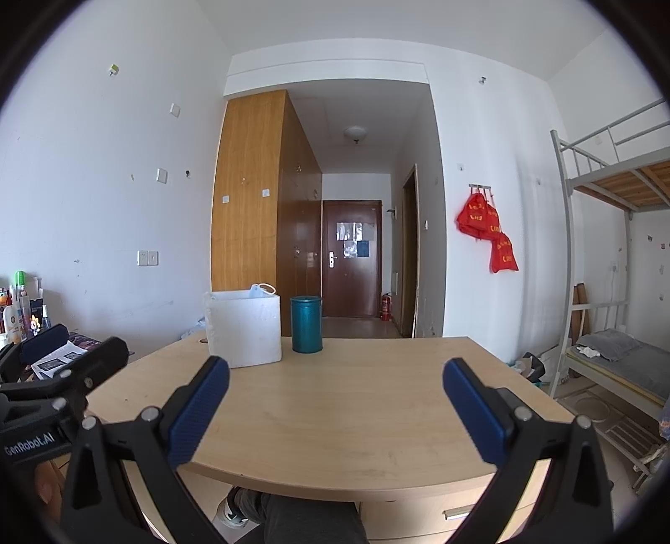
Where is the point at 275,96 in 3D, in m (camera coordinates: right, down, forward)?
(-0.532, -1.677, 1.789)

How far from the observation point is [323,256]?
442.3cm

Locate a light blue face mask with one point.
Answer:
(260, 290)

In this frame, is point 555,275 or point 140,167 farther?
point 555,275

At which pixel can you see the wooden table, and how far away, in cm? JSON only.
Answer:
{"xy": [356, 397], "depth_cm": 43.1}

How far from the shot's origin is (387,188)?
4.245 meters

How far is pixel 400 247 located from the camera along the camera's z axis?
137.80 inches

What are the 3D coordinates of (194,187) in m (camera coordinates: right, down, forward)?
(-1.060, -0.728, 1.616)

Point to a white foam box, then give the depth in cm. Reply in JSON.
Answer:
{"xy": [244, 329], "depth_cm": 53.7}

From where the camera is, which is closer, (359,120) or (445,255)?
(445,255)

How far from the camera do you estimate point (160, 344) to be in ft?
4.291

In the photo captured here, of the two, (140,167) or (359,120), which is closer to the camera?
(140,167)

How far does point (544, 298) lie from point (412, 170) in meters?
1.910

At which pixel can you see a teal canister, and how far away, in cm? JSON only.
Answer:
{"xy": [306, 323], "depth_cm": 66.4}

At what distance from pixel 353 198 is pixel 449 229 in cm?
287.9

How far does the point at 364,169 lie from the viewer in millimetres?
4017

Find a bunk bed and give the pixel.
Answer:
(629, 268)

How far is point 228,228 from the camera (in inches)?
75.95

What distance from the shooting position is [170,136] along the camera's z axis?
122.7 centimetres

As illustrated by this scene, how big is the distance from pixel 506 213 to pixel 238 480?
86.33 inches

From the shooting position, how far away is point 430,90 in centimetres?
159.2

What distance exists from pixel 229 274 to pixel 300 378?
1.678m
